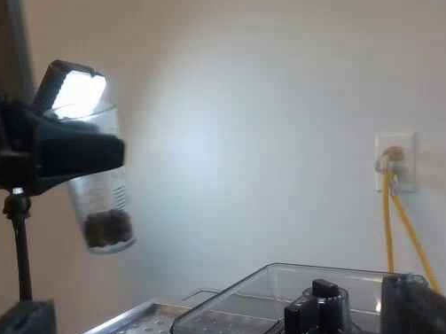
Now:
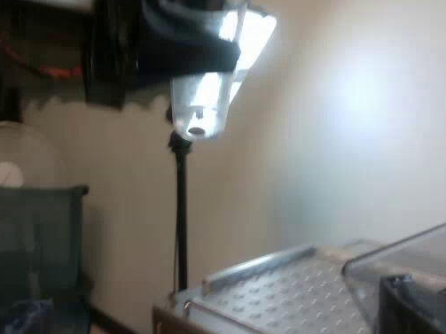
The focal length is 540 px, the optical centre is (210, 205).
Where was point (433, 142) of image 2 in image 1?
[261, 186]
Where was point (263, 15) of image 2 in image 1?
[92, 75]
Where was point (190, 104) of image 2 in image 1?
moved
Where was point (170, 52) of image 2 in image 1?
moved
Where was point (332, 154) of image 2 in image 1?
[175, 205]
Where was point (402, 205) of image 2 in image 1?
[243, 247]
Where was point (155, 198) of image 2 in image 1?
out of view
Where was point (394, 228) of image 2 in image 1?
[239, 269]
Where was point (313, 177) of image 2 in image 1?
[159, 230]
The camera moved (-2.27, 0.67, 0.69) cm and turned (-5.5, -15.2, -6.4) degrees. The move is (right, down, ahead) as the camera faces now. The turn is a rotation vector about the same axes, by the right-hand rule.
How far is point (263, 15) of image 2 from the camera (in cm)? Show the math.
In image 1: (92, 75)
Lens distortion: small
With the camera's turn undone = (92, 75) rotated by (5.5, 15.2, 6.4) degrees = (254, 17)
Parallax in x = 254 - 263 = -9 px, too small to triangulate
Depth ≈ 113.2 cm
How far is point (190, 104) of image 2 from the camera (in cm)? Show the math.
In image 1: it moved, so can't triangulate
Depth ≈ 38.0 cm
